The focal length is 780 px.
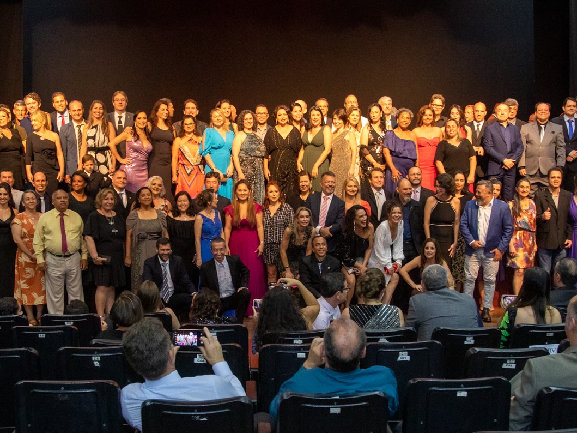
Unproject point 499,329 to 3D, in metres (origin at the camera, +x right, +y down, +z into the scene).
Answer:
(1.24, 0.67, 4.66)

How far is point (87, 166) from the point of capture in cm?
805

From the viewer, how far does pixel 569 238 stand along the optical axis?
7872mm

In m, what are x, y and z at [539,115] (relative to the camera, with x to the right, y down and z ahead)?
(2.76, -1.11, 8.72)

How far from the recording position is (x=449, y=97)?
37.9ft

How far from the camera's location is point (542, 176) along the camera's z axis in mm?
8704

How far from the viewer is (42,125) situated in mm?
8309

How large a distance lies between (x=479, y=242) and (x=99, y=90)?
613cm

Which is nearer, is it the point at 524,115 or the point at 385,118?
the point at 385,118

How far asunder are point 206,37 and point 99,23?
5.00ft

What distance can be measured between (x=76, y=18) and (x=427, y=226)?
20.4ft

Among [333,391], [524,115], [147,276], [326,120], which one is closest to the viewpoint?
[333,391]

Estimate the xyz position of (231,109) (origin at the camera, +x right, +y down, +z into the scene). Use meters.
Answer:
(-0.64, -1.20, 8.77)

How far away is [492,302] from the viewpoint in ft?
26.3

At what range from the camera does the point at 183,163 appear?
27.4 ft

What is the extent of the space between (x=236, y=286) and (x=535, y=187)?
365 centimetres

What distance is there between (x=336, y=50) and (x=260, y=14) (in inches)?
47.8

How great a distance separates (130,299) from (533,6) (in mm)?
8906

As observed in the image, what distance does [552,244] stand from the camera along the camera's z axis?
7783 mm

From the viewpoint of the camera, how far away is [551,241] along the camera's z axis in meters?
7.79

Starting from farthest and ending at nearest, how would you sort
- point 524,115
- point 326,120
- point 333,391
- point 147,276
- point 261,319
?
point 524,115 > point 326,120 > point 147,276 > point 261,319 > point 333,391

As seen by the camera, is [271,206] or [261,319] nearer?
[261,319]
